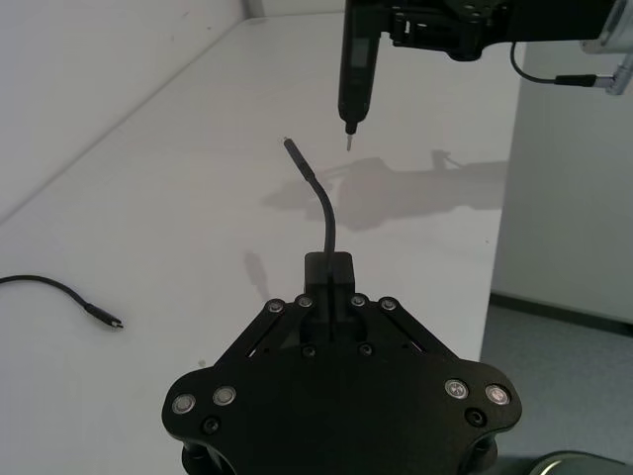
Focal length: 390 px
please estimate depth for the white wall at (x=574, y=198)
=> 92.0 cm
What's the range from the camera to the grey floor at (x=554, y=371)?
=> 103.0 cm
For this image, determine the depth of point (x=85, y=322).
=> 34.3 cm
Is point (x=400, y=30) set back farther from the camera than point (x=601, y=367)? (Y/N)
=> N
Point (x=338, y=22) to the grey floor at (x=554, y=371), how far?
=> 101.7 cm
Depth reading at point (x=99, y=398)?
=> 29.5 cm
Estimate the true distance between point (x=383, y=220) and the white wall at (x=574, y=198).
=> 78.5 cm
I'd like the distance from the camera to point (x=338, y=22).
=> 76.1 cm
